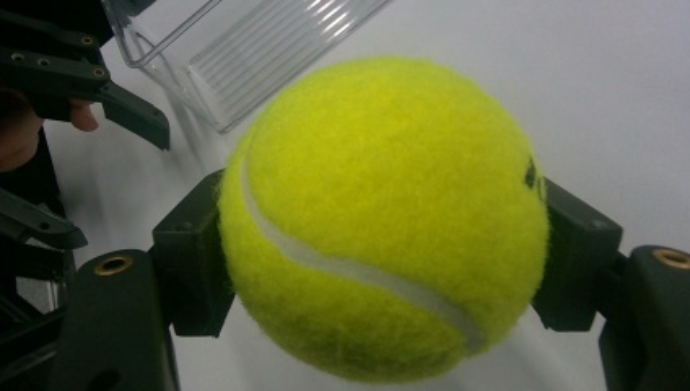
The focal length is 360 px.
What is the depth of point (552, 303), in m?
0.076
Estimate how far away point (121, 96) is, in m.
0.190
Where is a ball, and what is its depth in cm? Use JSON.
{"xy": [383, 217], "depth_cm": 5.4}
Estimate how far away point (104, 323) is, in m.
0.056
